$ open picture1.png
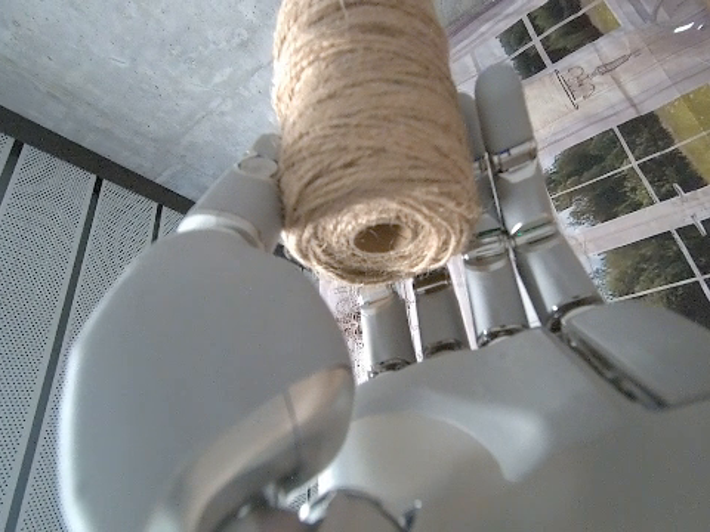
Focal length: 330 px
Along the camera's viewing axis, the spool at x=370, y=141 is 8.3 centimetres out.
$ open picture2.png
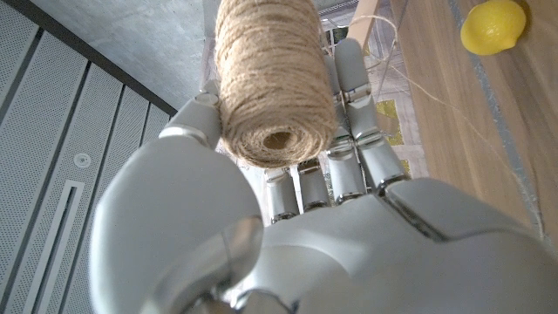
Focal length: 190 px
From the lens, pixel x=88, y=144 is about 105.9 centimetres away.
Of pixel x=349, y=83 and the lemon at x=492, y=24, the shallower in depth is pixel x=349, y=83.
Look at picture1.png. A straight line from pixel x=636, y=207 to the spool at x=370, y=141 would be 59.6 centimetres long.
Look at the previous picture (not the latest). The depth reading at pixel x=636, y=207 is 48.7 centimetres.
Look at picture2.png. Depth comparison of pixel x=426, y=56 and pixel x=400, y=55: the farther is pixel x=400, y=55.
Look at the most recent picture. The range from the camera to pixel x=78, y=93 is 103.9 centimetres.
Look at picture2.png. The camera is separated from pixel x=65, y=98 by 98.6 centimetres.
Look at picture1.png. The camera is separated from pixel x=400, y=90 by 8.6 centimetres.
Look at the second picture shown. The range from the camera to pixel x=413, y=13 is 56.7 centimetres.
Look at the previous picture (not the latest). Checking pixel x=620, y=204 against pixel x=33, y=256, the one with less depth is pixel x=620, y=204.
